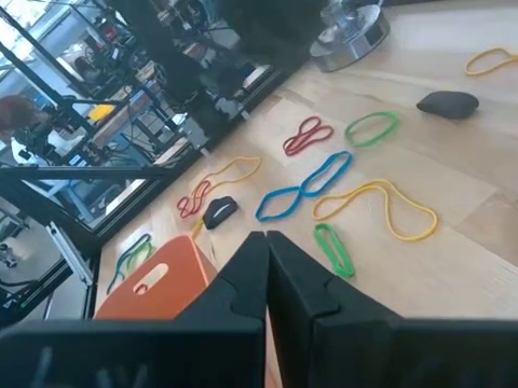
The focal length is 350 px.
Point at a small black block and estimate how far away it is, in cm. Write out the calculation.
Pixel: (453, 106)
Edges: (419, 103), (477, 107)
Size in the image = sqrt((477 - 419)^2 + (107 - 103)^2) = 58 px
Actual size ≈ 5.9 cm
Distance from the camera = focal length * actual size / size in the image = 350 * 5.9 / 58 = 35.6 cm
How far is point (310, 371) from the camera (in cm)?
6.8
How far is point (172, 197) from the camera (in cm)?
68.0
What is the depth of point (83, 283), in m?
0.653
